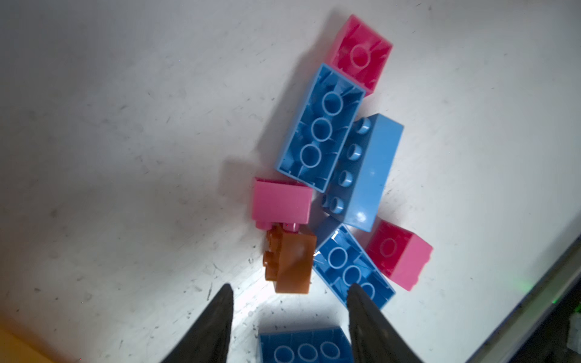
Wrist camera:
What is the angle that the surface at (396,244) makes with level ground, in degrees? 89°
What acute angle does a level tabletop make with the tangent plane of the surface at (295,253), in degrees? 3°
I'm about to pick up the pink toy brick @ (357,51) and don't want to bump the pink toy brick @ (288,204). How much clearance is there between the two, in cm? 6.5 cm
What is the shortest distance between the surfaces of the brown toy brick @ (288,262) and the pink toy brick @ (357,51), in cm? 8.3 cm
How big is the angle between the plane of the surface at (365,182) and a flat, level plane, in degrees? 0°
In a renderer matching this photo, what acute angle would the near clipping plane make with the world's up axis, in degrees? 76°
